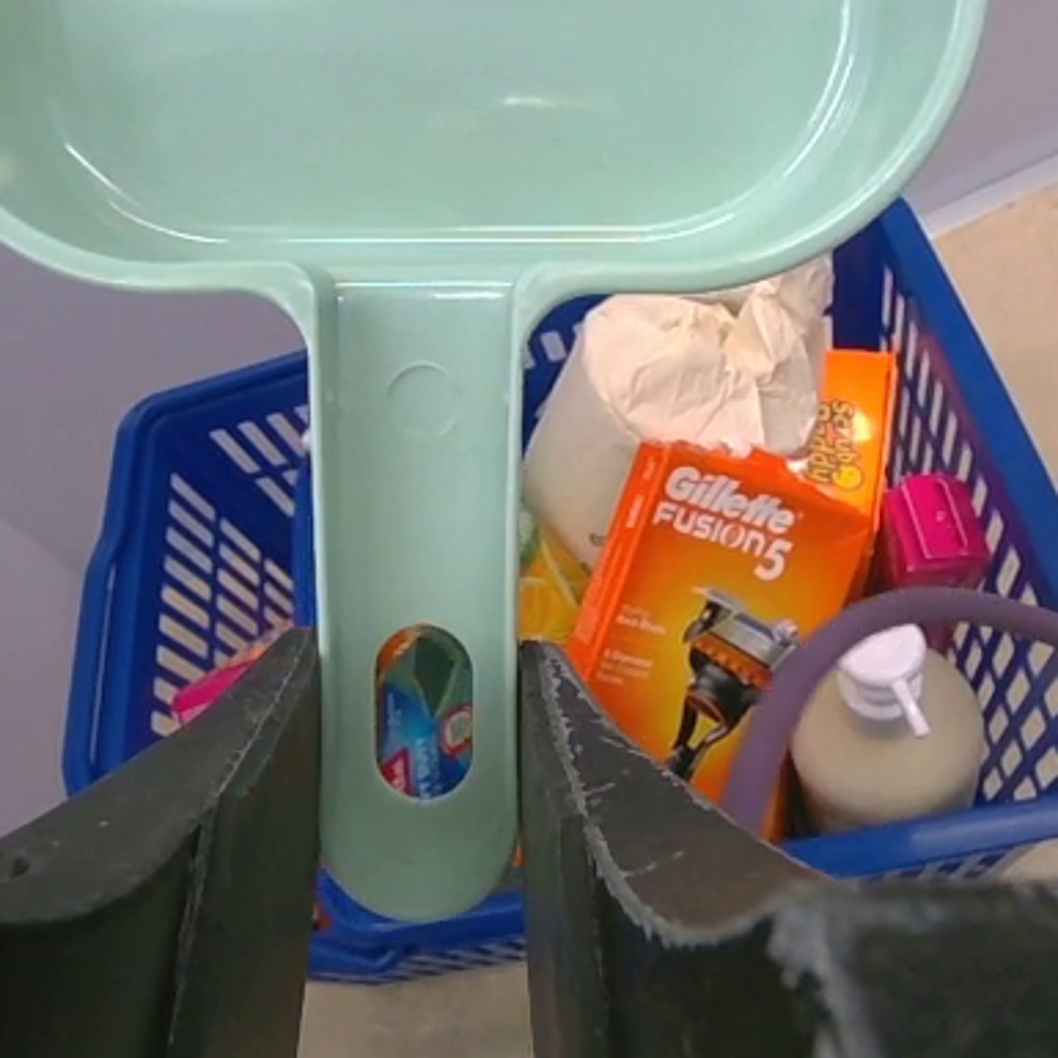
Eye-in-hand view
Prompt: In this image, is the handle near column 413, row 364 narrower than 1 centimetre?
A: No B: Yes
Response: A: No

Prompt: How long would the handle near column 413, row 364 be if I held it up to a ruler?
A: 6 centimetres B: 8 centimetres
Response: B: 8 centimetres

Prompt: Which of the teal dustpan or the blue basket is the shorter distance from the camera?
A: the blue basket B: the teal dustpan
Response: B: the teal dustpan

